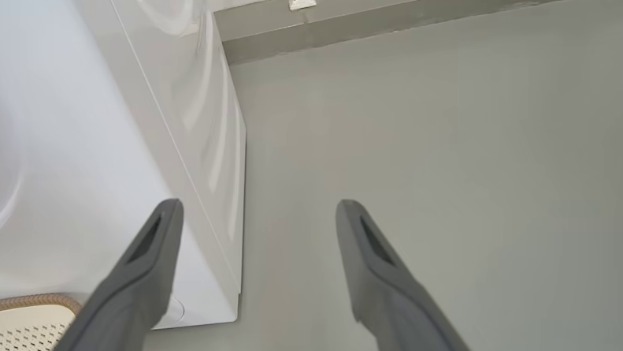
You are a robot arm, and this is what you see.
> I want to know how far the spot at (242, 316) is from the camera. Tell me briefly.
It's 530 mm away.
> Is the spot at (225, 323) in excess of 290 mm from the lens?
yes
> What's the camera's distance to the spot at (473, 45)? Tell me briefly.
About 1008 mm.
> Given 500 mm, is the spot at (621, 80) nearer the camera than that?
no
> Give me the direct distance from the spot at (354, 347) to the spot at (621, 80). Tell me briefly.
Around 746 mm.
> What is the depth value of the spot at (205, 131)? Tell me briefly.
Roughly 485 mm from the viewpoint.
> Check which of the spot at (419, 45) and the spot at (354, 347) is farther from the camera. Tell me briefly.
That would be the spot at (419, 45).
